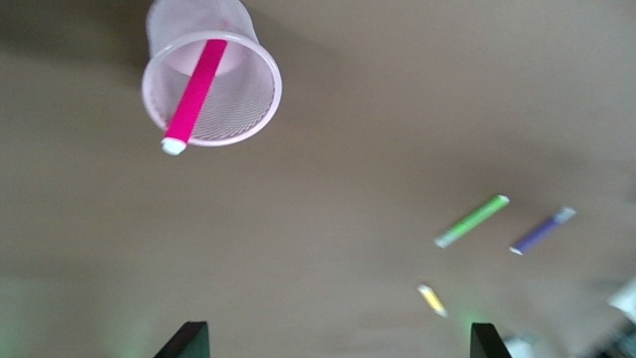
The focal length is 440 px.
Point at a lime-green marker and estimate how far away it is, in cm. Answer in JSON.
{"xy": [499, 200], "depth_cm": 69.8}
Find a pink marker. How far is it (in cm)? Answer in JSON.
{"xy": [179, 132], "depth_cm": 29.8}
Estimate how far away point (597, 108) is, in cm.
65.0
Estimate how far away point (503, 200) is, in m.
0.700
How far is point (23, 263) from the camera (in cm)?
45.2
